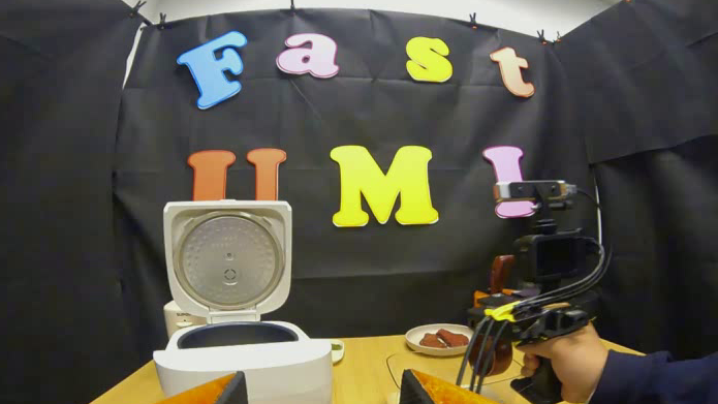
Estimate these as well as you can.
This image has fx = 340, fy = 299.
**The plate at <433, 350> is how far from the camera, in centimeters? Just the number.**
66.3

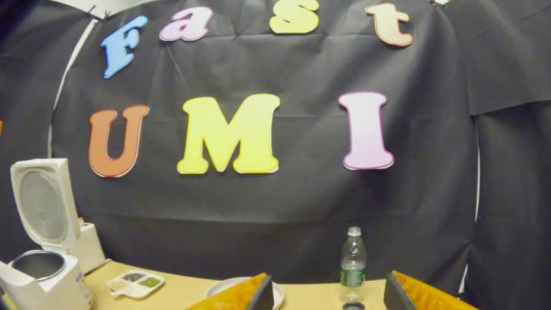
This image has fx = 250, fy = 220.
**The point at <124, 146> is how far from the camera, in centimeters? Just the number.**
82.8

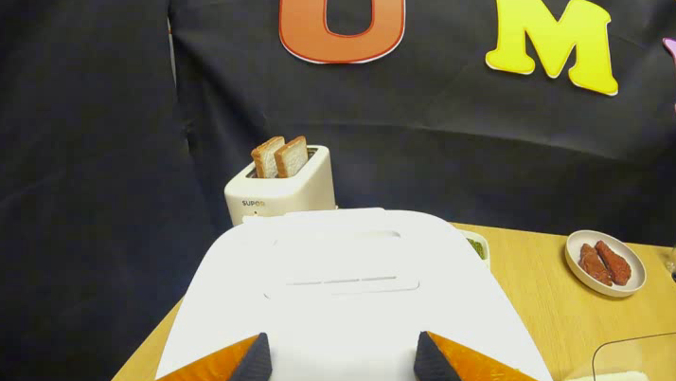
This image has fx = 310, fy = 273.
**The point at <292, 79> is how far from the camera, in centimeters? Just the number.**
60.7

